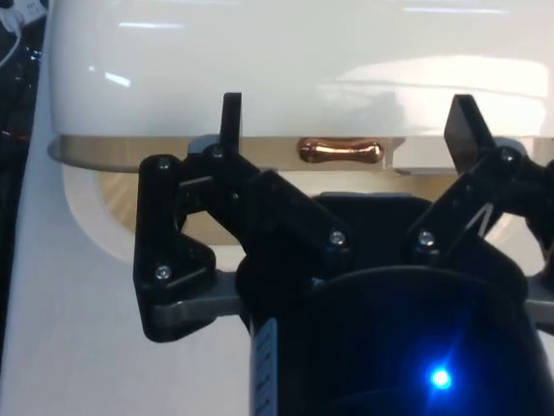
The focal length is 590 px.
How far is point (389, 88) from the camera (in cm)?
29.1
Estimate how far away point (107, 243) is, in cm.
43.5
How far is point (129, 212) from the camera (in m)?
0.463
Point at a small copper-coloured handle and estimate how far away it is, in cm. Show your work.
Location: (314, 149)
Edge pixels: (298, 150), (383, 150)
Apparent size = 383 - 298 = 85 px
Actual size: about 4.3 cm
Distance = focal length * actual size / apparent size = 590 * 4.3 / 85 = 29.8 cm
